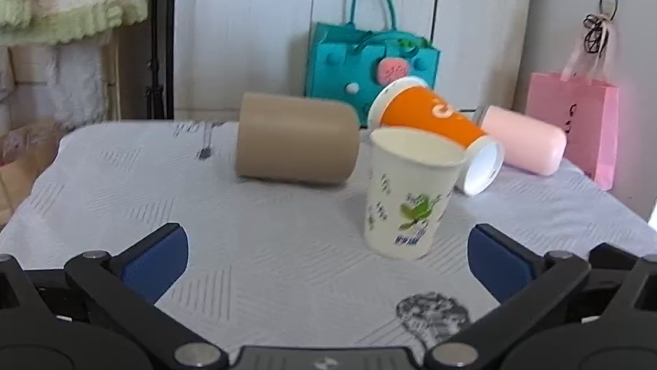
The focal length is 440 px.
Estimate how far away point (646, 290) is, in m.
0.074
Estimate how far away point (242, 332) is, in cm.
22.2
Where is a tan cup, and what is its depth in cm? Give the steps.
Pixel: (289, 137)
Edge pixels: (237, 134), (358, 146)
Size in the image = √((358 - 237)² + (146 - 134)²) = 122 px
Actual size ≈ 10.4 cm
Depth = focal length × actual size / size in the image = 440 × 10.4 / 122 = 37.5 cm
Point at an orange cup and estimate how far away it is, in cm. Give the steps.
Pixel: (407, 103)
Edge pixels: (380, 93), (497, 173)
Size in the image = √((497 - 380)² + (173 - 93)²) = 142 px
Actual size ≈ 15.2 cm
Depth = focal length × actual size / size in the image = 440 × 15.2 / 142 = 47.1 cm
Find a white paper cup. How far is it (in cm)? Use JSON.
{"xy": [417, 166], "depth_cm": 27.4}
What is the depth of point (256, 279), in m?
0.269
